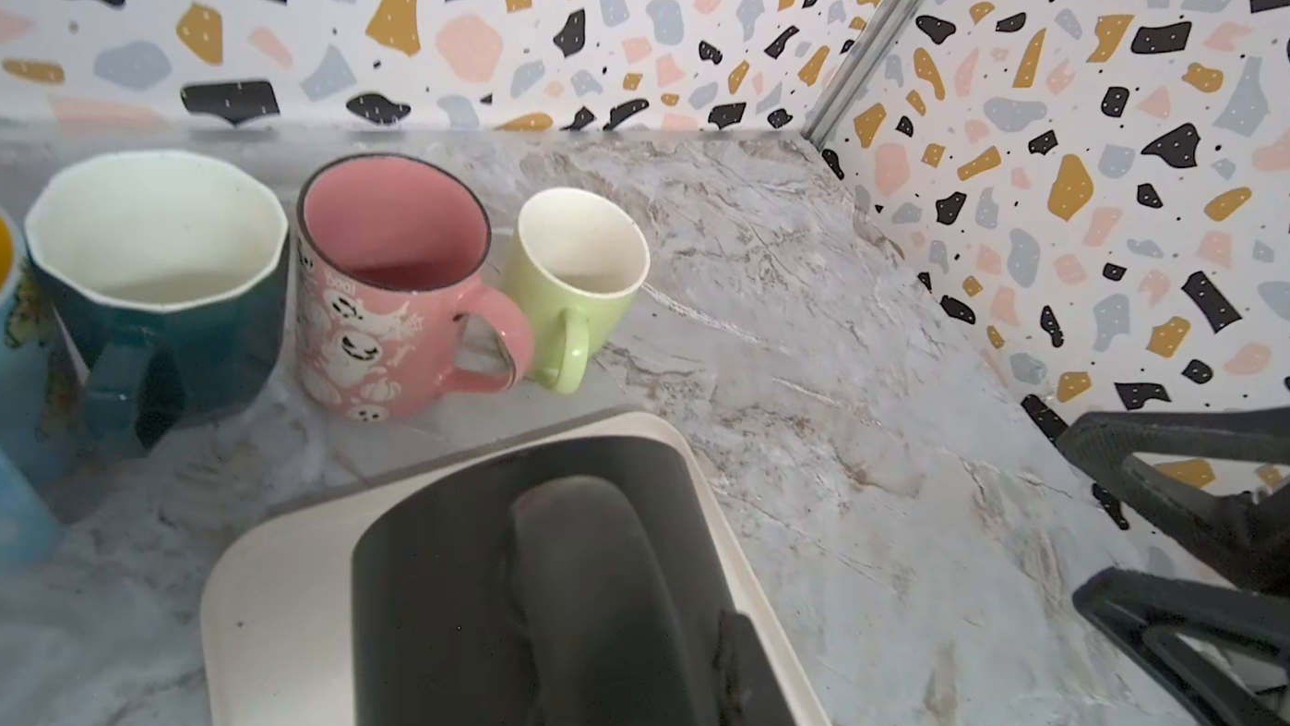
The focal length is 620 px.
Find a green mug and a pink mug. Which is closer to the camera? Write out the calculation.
Green mug: at (581, 259), depth ≈ 41.4 cm
Pink mug: at (390, 223), depth ≈ 33.6 cm
Depths: 33.6 < 41.4
Closer to the camera: pink mug
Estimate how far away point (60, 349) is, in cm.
25.2
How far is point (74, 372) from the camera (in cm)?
26.7
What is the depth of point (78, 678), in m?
0.248
